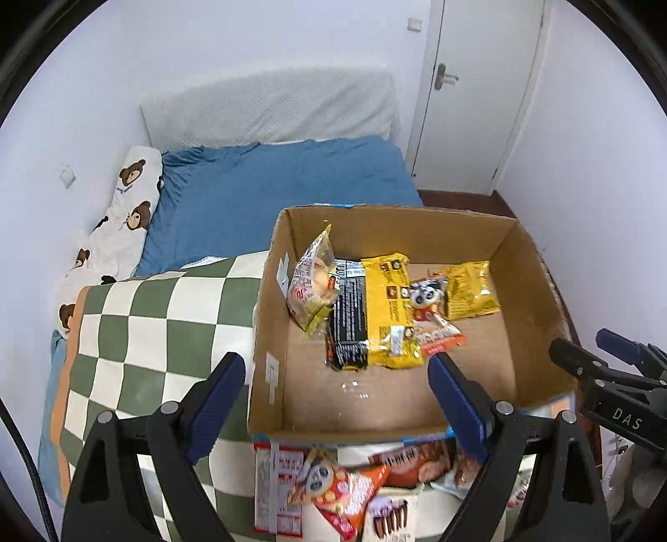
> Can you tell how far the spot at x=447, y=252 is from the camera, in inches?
13.8 in
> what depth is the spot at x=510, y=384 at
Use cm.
27.4 cm
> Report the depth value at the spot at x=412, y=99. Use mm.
1222 mm
